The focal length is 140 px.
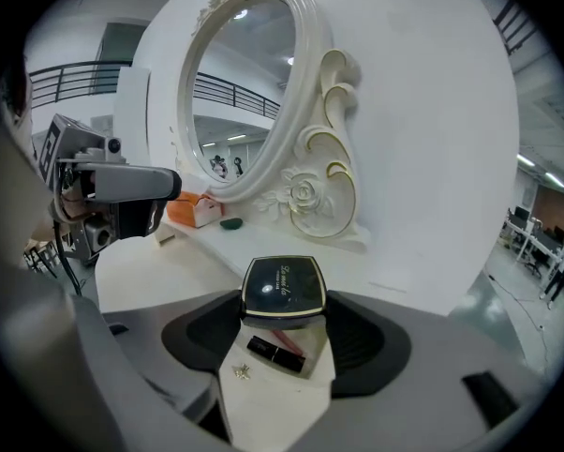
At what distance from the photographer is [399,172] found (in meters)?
0.164

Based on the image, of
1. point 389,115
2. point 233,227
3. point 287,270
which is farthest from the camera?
point 233,227

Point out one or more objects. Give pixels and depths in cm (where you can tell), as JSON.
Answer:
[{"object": "black lipstick tube", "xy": [275, 354]}, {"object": "open drawer", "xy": [310, 373]}, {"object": "black compact", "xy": [284, 285], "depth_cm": 9.3}]

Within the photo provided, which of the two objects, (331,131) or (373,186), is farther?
(373,186)

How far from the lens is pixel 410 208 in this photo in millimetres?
174

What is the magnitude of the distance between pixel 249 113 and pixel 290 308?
4.747 meters

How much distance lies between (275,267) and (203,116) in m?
4.449

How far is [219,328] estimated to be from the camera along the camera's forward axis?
6.4 cm

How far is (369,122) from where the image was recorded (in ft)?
0.520

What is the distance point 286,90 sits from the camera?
0.169 m

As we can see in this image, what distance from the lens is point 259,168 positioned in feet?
0.836

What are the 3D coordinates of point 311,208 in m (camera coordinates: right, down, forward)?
(0.049, -0.029, 0.228)

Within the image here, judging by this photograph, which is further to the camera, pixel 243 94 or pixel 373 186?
pixel 243 94

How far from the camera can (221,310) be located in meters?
0.068

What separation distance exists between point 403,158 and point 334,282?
0.684ft

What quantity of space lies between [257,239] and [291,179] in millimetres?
139

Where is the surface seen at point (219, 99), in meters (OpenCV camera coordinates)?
(-1.697, -3.341, 2.799)

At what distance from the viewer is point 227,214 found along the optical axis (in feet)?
1.302
